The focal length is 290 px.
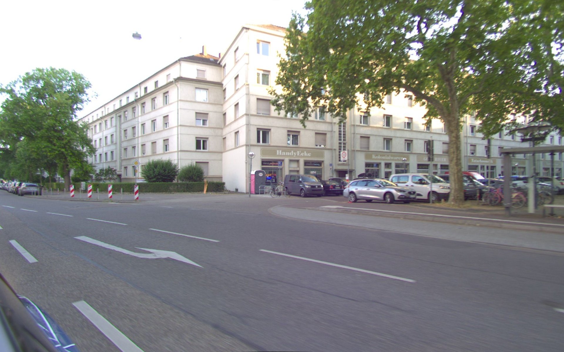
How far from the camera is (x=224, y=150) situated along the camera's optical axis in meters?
37.1

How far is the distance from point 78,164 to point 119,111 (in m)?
12.5

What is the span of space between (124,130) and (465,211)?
4968cm

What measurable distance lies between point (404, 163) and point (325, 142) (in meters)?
12.7

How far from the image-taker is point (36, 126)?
37.9 metres

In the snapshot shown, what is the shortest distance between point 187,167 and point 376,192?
25238mm

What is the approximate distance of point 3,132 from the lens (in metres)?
36.8

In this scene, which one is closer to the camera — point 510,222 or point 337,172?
point 510,222

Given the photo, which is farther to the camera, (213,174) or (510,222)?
(213,174)

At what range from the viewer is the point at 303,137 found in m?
32.4

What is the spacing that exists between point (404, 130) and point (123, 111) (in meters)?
43.9

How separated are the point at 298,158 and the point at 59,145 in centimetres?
3129

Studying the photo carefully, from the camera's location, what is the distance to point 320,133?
1315 inches

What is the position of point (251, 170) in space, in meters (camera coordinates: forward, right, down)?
(29.68, -2.66, -0.46)

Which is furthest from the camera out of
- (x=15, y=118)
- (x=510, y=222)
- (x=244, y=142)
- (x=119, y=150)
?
(x=119, y=150)

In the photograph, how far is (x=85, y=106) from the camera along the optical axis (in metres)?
43.8

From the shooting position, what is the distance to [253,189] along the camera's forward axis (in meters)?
28.8

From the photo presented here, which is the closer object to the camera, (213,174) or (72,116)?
(213,174)

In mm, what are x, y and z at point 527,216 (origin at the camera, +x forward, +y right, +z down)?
(11010, 9389, 1505)

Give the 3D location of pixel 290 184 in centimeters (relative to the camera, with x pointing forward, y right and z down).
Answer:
(2716, 124, 84)

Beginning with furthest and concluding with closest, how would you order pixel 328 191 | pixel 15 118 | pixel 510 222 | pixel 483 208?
pixel 15 118 > pixel 328 191 > pixel 483 208 > pixel 510 222

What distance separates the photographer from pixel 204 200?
2254 centimetres

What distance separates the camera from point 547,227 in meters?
8.81
